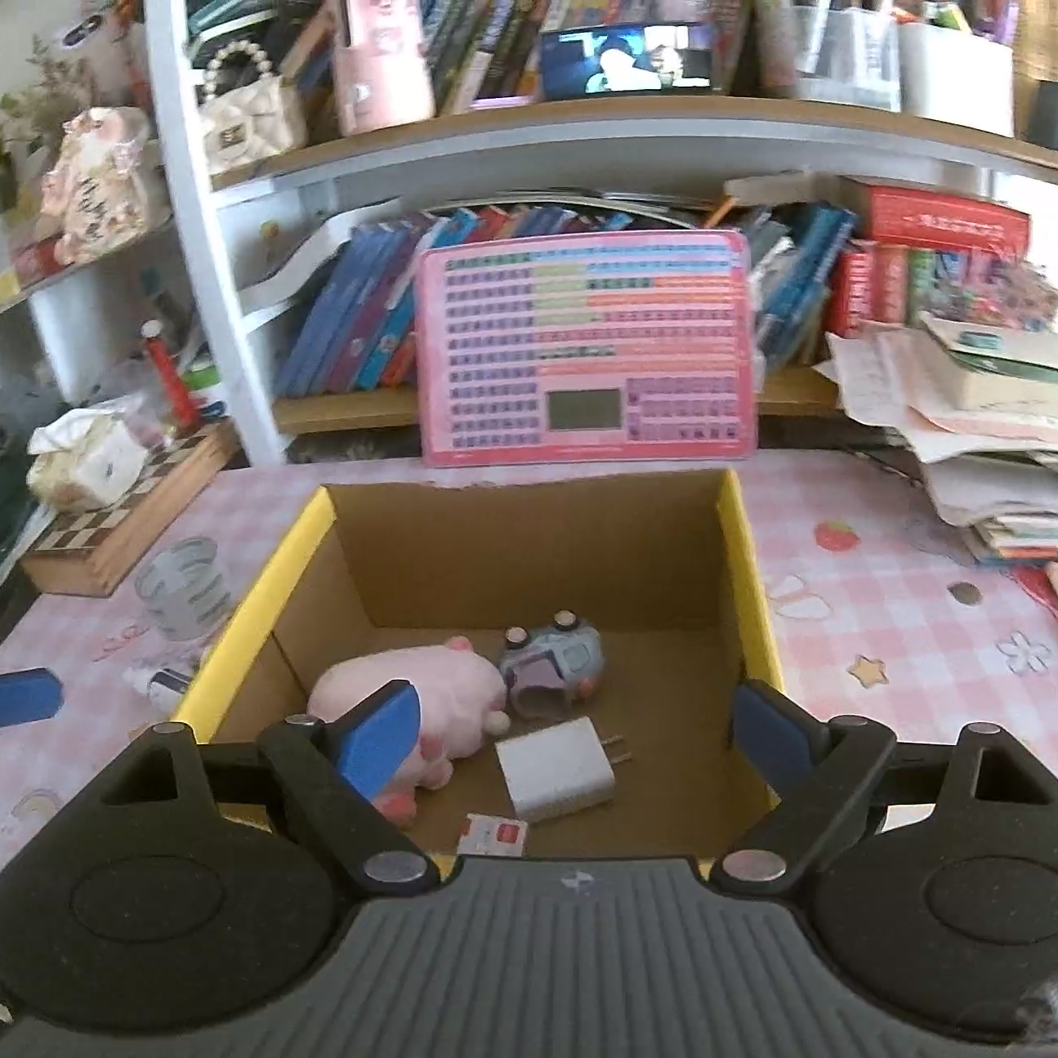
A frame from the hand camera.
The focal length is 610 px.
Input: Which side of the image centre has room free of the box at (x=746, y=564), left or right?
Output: Left
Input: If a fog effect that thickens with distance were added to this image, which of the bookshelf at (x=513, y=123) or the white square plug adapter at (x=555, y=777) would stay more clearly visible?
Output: The white square plug adapter
